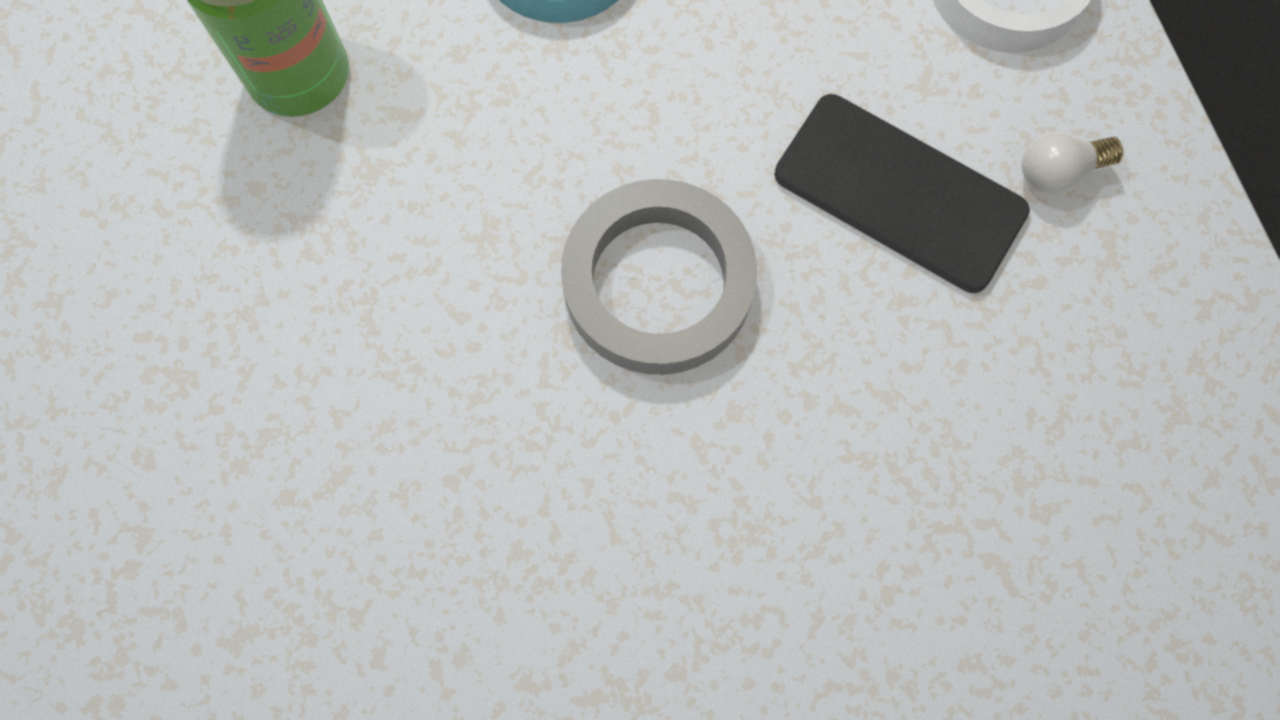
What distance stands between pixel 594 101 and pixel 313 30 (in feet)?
0.550

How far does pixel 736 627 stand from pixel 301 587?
0.235 m

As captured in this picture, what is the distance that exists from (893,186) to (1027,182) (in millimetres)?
78

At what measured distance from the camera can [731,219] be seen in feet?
2.042

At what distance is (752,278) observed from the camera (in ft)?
2.010

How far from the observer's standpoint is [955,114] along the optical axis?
668 millimetres

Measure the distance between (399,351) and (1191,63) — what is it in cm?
88.1

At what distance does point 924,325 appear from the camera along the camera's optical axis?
63.1cm

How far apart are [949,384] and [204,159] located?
1.506 ft

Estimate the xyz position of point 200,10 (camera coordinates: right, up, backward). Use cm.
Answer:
(-22.5, 17.9, -56.0)

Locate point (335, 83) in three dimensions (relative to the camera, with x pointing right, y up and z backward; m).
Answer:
(-0.182, 0.165, -0.652)

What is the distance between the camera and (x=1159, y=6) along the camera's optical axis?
1115 mm

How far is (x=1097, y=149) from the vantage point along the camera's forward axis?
0.634 metres

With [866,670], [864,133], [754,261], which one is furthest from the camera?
[864,133]

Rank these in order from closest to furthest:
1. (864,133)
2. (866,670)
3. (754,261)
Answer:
(866,670)
(754,261)
(864,133)

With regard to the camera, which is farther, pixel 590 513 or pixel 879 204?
pixel 879 204

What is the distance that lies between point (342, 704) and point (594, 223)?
29.3 centimetres

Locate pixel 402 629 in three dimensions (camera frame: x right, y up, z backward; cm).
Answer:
(-12.7, -14.4, -58.3)

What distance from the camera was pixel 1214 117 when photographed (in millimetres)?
1082

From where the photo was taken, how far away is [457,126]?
664 mm

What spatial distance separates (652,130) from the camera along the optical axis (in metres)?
0.664

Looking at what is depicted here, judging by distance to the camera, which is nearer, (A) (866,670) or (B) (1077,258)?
(A) (866,670)

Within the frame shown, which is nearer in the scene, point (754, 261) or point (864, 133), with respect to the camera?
point (754, 261)
